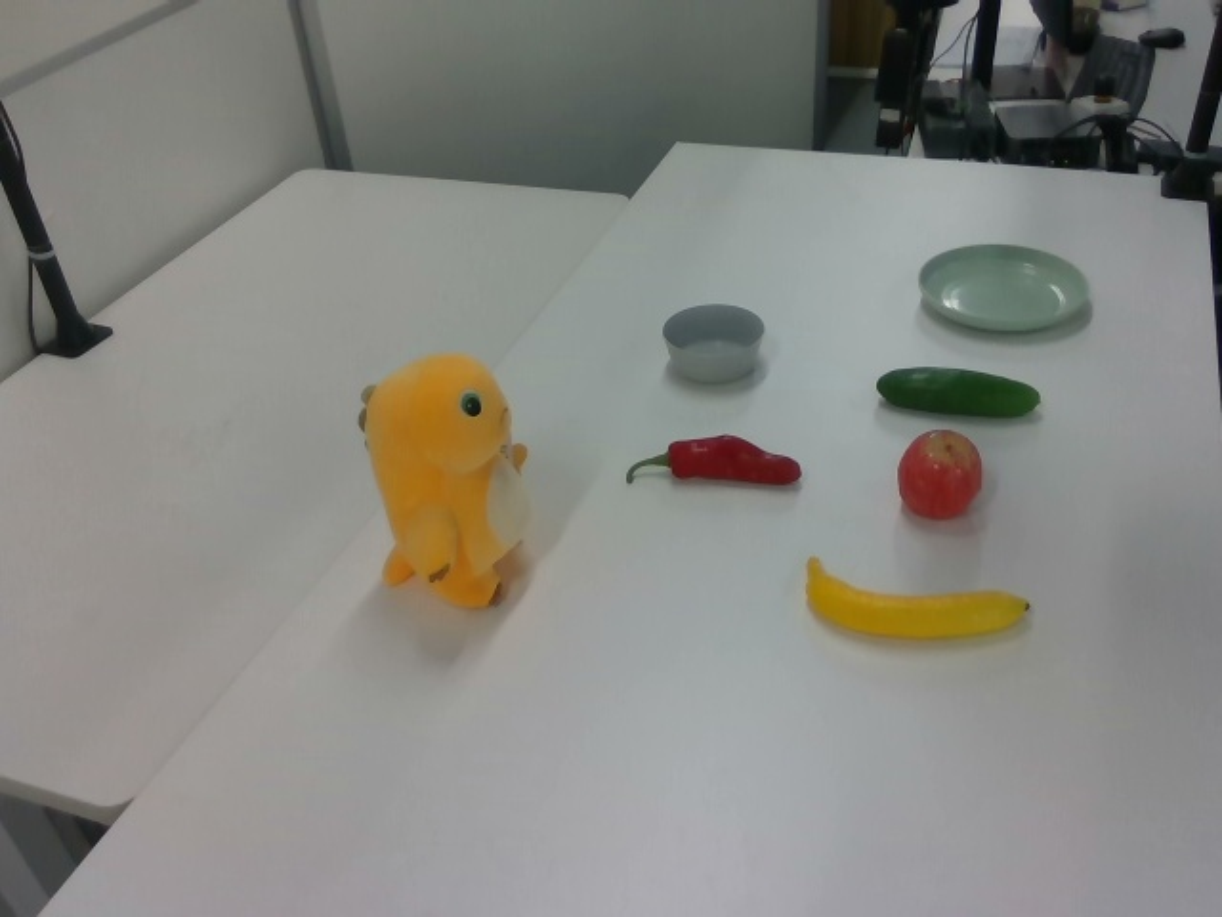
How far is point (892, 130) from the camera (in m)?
1.015
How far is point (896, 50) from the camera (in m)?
0.966
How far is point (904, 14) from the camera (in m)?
0.978
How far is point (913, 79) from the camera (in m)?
0.998
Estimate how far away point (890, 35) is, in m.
0.965
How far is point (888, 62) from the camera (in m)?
0.972
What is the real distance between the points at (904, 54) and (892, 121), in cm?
6.2
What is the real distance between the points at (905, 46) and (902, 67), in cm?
1.7
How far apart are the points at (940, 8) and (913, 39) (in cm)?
4.5
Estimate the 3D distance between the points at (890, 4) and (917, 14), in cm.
2.4
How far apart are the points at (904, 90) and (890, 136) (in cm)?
5.0
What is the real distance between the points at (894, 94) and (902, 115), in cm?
3.3
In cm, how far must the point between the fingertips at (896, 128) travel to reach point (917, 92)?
4.9
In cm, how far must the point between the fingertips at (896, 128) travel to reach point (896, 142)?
5.1
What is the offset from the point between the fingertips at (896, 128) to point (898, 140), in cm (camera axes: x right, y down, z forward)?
-0.9, 2.3, -4.5
